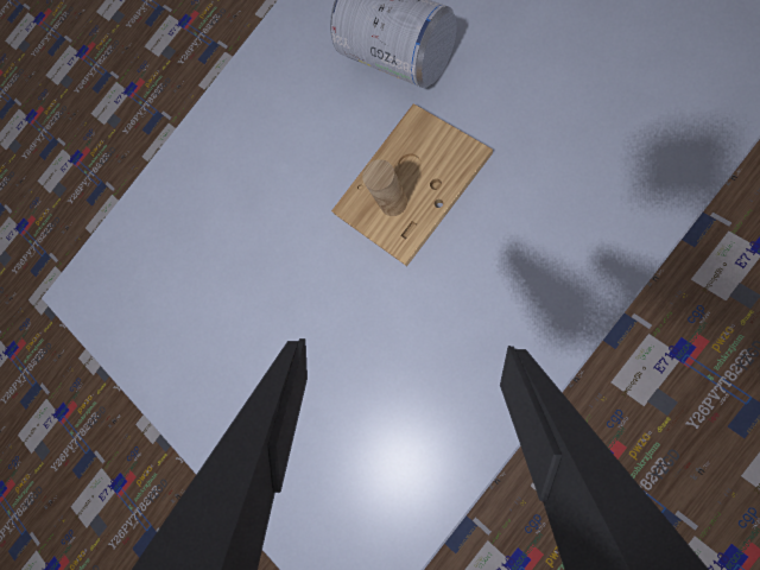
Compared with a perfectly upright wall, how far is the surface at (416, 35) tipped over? 65°.
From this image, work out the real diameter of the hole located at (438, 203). 0.01 m.
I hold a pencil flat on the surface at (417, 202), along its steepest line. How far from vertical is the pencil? 90°.
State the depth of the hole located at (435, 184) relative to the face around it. 0.01 m.
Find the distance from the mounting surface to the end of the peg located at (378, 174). 0.07 m.
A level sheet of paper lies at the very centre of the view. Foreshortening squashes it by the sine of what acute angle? 73°.
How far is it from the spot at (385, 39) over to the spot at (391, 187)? 0.15 m.
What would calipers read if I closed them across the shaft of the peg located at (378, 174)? 0.03 m.
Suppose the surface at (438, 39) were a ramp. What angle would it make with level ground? 90°.
